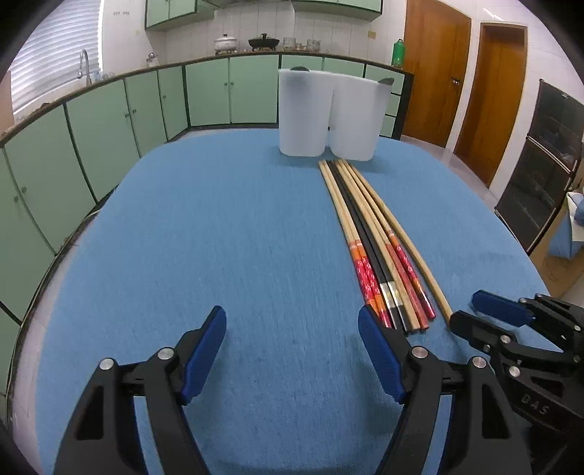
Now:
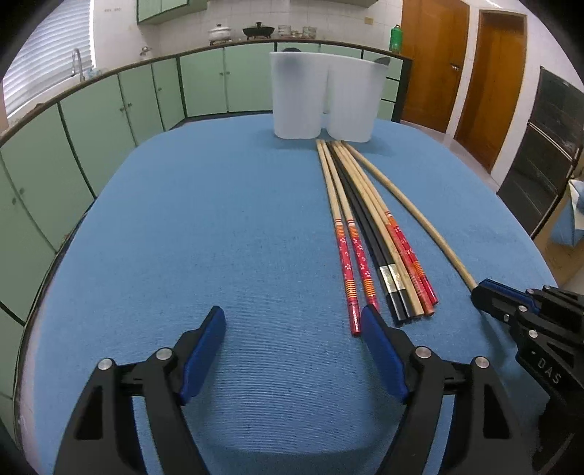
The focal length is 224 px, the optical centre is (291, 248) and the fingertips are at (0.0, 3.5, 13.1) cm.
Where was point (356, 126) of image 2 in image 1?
[359, 145]
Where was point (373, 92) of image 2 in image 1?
[377, 113]
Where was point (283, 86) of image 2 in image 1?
[290, 104]
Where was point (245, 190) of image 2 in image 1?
[252, 206]
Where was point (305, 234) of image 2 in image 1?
[308, 250]
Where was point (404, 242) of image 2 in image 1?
[404, 261]
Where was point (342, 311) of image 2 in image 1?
[344, 325]
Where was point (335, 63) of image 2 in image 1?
[341, 83]
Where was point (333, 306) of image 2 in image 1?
[336, 320]
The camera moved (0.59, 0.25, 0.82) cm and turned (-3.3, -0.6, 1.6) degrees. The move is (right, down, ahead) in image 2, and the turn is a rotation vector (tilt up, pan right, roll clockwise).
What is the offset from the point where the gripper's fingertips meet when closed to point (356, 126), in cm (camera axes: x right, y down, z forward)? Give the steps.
Same point in image 1: (359, 145)
Lens distortion: too large to triangulate
Estimated depth ≈ 26.1 cm
Right of the camera ≈ 8.7 cm
Down from the camera ≈ -16.3 cm
From the fingertips = (right, down, depth) - fingertips = (8.7, -16.3, 26.1) - (0.0, 3.5, 13.1) = (8.7, -19.8, 13.0) cm
Would closing now pinch that exact spot? no
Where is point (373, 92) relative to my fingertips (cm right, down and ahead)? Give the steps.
Same point in image 1: (377, 113)
Lens distortion: too large to triangulate
Estimated depth ≈ 22.0 cm
Right of the camera ≈ 10.4 cm
Down from the camera ≈ -19.6 cm
From the fingertips = (right, down, depth) - fingertips = (10.4, -19.6, 22.0) - (0.0, 3.5, 13.1) = (10.4, -23.1, 8.9) cm
Would closing now pinch that exact spot? no
